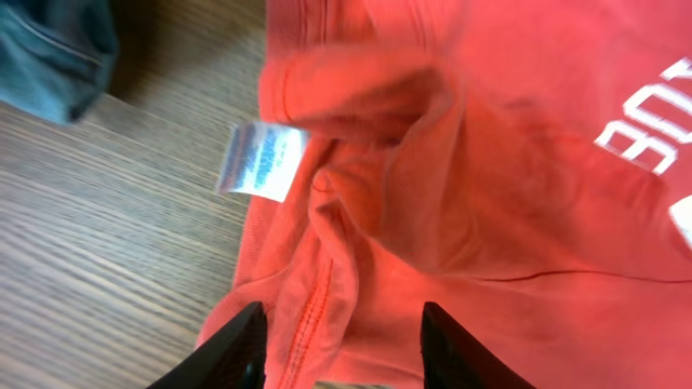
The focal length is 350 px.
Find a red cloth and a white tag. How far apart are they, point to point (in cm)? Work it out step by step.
Red cloth: at (462, 205), depth ≈ 16.2 cm
White tag: at (267, 145), depth ≈ 15.4 cm
Difference in the image plane ≈ 9.2 cm
Depth difference = 16.2 − 15.4 = 0.8 cm
Distance = √(difference in the image plane² + depth difference²) = √(9.2² + 0.8²) = 9.2 cm
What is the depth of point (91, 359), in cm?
18.6
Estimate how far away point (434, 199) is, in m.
0.156
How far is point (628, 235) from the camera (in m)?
0.168
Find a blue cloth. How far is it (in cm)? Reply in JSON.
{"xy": [58, 41], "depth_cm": 11.3}
